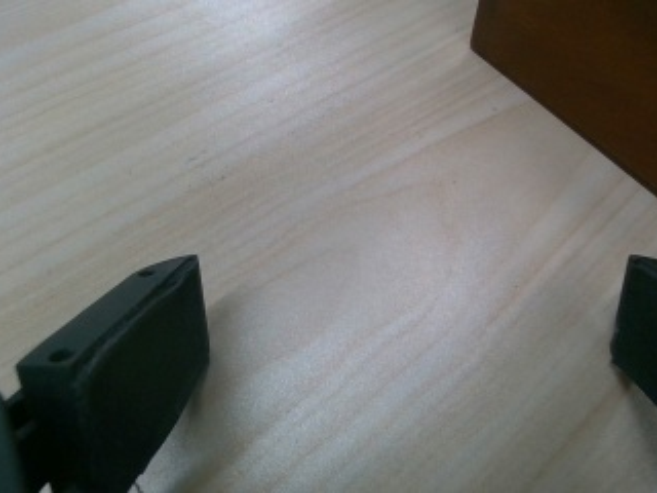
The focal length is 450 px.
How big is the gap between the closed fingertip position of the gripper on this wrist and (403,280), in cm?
0.2

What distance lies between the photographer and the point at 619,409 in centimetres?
9.6

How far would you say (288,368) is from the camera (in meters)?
0.106

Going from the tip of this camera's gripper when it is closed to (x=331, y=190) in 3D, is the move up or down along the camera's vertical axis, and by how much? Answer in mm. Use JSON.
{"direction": "up", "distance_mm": 24}

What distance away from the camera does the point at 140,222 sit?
12.4 centimetres

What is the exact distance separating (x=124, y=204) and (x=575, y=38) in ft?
0.441

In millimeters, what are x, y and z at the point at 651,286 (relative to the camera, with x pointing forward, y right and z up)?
(77, 59, -7)

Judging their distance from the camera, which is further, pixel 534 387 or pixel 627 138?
pixel 627 138

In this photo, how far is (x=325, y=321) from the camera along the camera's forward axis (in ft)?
0.362

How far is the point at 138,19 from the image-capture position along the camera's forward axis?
16.1cm

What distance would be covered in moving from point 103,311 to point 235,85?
9.9 centimetres

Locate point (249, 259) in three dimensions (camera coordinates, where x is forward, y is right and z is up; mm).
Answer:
(119, -20, -3)

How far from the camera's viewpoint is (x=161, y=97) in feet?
0.471

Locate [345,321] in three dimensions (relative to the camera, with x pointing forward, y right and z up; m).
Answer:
(0.110, 0.005, -0.018)

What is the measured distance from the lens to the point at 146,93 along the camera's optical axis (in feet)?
0.474

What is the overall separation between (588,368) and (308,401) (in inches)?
2.63

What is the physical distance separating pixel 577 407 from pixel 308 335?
0.065m

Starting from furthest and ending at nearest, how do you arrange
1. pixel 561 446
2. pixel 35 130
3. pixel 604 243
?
pixel 35 130
pixel 604 243
pixel 561 446

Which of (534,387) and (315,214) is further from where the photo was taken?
(315,214)

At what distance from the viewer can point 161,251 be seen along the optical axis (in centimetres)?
12.1

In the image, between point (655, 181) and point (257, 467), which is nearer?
point (257, 467)

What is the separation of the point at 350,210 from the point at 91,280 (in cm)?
6.9

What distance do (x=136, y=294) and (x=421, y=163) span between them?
0.287 feet

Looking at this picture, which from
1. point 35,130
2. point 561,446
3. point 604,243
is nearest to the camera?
point 561,446

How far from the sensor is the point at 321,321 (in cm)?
11.0

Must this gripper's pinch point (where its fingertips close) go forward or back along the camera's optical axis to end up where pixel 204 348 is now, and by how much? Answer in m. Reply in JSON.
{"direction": "back", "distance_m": 0.026}

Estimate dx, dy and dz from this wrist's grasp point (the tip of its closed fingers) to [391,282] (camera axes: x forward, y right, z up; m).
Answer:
(0.002, -0.002, -0.002)
